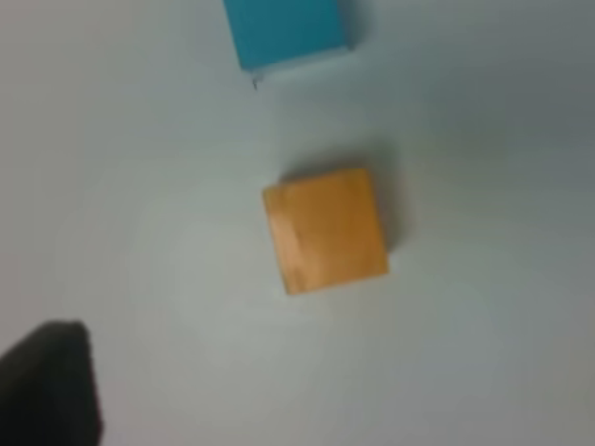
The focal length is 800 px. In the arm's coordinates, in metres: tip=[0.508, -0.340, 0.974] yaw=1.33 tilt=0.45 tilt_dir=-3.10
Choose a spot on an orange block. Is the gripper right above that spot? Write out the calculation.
Orange block: pixel (324, 216)
Going straight down, the gripper lands at: (397, 234)
Offset right in the image ≈ -0.026 m
Offset up in the image ≈ 0.010 m
Image right, in the arm's axes = (cos(yaw), sin(yaw)) = (cos(1.33), sin(1.33)) = (0.238, 0.971)
Image up, in the arm's axes = (-sin(yaw), cos(yaw)) = (-0.971, 0.238)
Move = offset right × image right + offset up × image up = -0.026 × (0.238, 0.971) + 0.010 × (-0.971, 0.238) = (-0.016, -0.023) m
Target = tip + move = (0.508, -0.340) + (-0.016, -0.023) = (0.492, -0.363) m
Length of the move = √((-0.016)² + (-0.023)²) = 0.028 m
Lined up (within 0.02 m)? 0.028 ≥ 0.02, so no
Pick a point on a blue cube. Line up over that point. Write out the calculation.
Blue cube: pixel (282, 12)
Going straight down, the gripper lands at: (397, 234)
Offset right in the image ≈ -0.042 m
Offset up in the image ≈ 0.087 m
Image right, in the arm's axes = (cos(yaw), sin(yaw)) = (cos(1.33), sin(1.33)) = (0.238, 0.971)
Image up, in the arm's axes = (-sin(yaw), cos(yaw)) = (-0.971, 0.238)
Move = offset right × image right + offset up × image up = -0.042 × (0.238, 0.971) + 0.087 × (-0.971, 0.238) = (-0.094, -0.020) m
Target = tip + move = (0.508, -0.340) + (-0.094, -0.020) = (0.414, -0.360) m
Length of the move = √((-0.094)² + (-0.020)²) = 0.096 m
Already lined up (within 0.02 m)? 0.096 ≥ 0.02, so no
